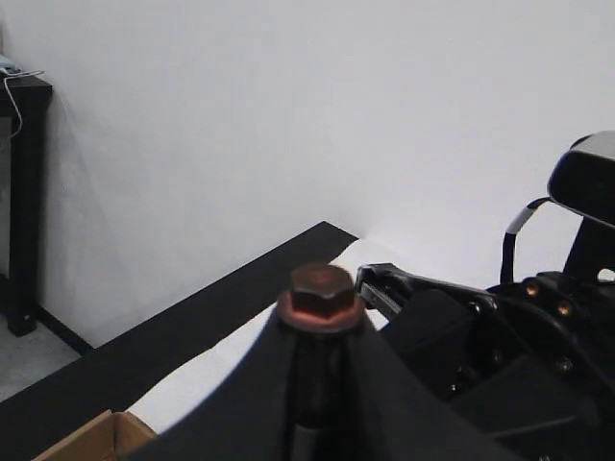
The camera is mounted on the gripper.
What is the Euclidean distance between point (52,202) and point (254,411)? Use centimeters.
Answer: 124.6 centimeters
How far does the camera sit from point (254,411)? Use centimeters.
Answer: 7.2 centimeters
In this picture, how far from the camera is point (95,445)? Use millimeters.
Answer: 352 millimeters
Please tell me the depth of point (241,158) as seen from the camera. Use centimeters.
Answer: 81.3 centimeters
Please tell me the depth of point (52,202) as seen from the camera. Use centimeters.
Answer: 115.8 centimeters
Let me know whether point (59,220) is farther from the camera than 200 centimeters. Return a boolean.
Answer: false
